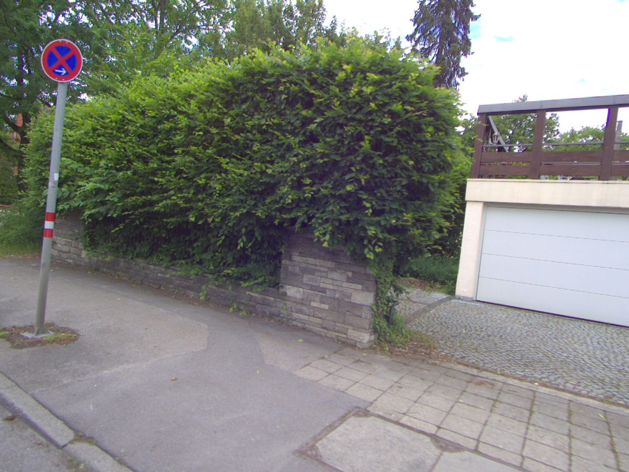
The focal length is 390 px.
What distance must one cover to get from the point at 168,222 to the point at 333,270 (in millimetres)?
2982

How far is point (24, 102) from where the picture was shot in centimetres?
1348

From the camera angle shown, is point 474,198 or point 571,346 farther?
point 474,198

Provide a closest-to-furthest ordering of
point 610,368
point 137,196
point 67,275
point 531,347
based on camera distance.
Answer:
point 610,368 → point 531,347 → point 137,196 → point 67,275

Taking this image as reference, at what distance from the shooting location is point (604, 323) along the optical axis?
8.49m

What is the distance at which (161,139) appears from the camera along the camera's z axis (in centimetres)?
632

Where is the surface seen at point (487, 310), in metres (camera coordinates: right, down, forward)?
(3.94, 1.64, 8.60)

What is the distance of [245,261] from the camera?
21.5 ft

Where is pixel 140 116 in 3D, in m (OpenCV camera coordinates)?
(-2.87, -1.90, 6.61)

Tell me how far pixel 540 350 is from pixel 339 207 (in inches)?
159

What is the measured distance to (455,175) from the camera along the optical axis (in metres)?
5.47

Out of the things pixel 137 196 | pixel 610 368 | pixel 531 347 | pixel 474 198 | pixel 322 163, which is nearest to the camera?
pixel 322 163

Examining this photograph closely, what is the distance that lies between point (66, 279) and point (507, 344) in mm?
7866

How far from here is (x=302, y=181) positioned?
4.93 meters

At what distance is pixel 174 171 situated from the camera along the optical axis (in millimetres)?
6177

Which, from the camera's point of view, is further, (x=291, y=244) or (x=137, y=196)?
(x=137, y=196)

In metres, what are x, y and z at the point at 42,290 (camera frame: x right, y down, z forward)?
(-4.30, 0.83, 6.35)

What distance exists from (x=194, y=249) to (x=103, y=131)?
8.25ft

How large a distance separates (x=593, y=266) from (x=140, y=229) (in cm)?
1000

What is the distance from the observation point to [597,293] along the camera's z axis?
8555mm

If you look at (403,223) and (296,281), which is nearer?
(403,223)

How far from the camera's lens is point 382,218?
4688 mm

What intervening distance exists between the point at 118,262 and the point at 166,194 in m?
2.46
